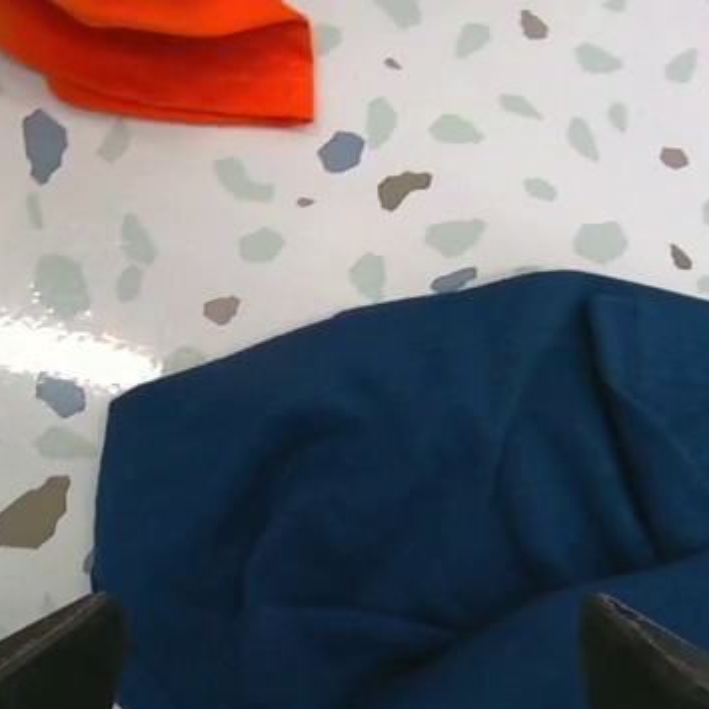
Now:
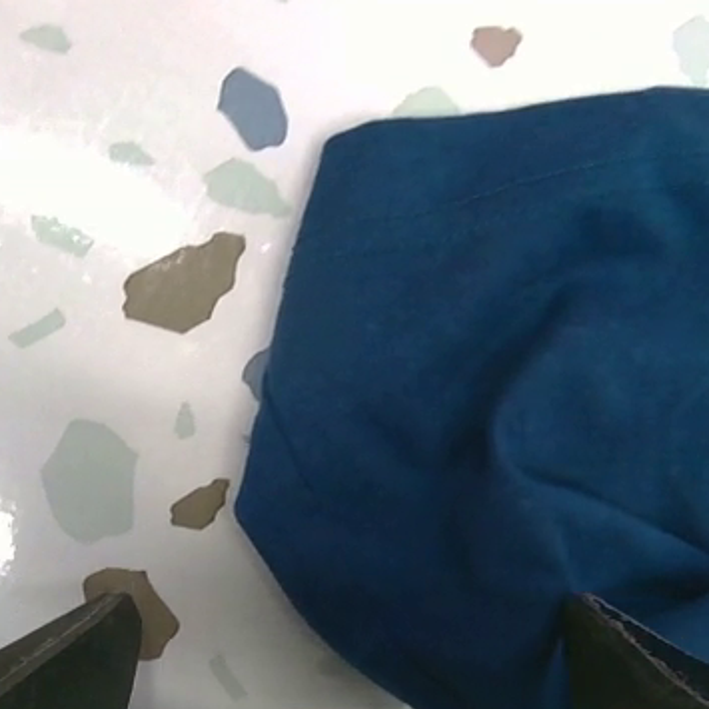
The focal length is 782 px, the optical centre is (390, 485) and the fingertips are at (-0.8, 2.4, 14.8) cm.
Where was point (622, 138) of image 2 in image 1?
[310, 358]
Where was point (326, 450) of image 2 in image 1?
[137, 610]
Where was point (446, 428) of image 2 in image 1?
[219, 582]
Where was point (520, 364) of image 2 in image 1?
[262, 529]
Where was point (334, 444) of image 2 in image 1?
[141, 606]
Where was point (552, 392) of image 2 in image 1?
[290, 542]
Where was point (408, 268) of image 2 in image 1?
[173, 479]
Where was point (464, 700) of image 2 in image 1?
out of view
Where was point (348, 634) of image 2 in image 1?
out of view
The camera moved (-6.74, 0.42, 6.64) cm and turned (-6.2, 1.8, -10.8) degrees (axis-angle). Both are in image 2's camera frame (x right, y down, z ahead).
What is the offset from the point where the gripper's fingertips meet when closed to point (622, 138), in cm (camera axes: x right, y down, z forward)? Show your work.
In image 1: (310, 358)
Lens distortion: small
Corrected for the turn = (310, 358) rotated by (6.2, -1.8, 10.8) degrees = (317, 254)
Disparity in x = 317 − 622 = -305 px
Pixels from centre = 317 − 390 = -73 px
Depth = (focal length × move right − pixels from centre × move ahead) / disparity = (782 × (-6.74) − (-73) × 6.64) / (-305) = (-5270.68 − (-484.72)) / (-305) = -4785.96 / (-305) = 15.7 cm
Right of the camera = (x − centre x) × depth / focal length = (622 − 390) × 15.7 / 782 = 4.7 cm
Down from the camera = (y − centre y) × depth / focal length = (138 − 485) × 15.7 / 782 = -7.0 cm
From the fingertips = (right, down, depth) − fingertips = (4.7, -7.0, 15.7) − (-0.8, 2.4, 14.8) = (5.5, -9.4, 0.9) cm
Between the fingers? no
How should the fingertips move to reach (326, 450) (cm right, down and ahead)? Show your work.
In image 1: (137, 610)
Lens distortion: small
Corrected for the turn = (137, 610) rotated by (6.2, -1.8, 10.8) degrees = (101, 474)
Disparity in x = 101 − 326 = -225 px
Pixels from centre = 101 − 390 = -289 px
Depth = (focal length × move right − pixels from centre × move ahead) / disparity = (782 × (-6.74) − (-289) × 6.64) / (-225) = (-5270.68 − (-1918.96)) / (-225) = -3351.72 / (-225) = 14.9 cm
Right of the camera = (x − centre x) × depth / focal length = (326 − 390) × 14.9 / 782 = -1.2 cm
Down from the camera = (y − centre y) × depth / focal length = (450 − 485) × 14.9 / 782 = -0.7 cm
From the fingertips = (right, down, depth) − fingertips = (-1.2, -0.7, 14.9) − (-0.8, 2.4, 14.8) = (-0.4, -3.1, 0.1) cm
Between the fingers? no
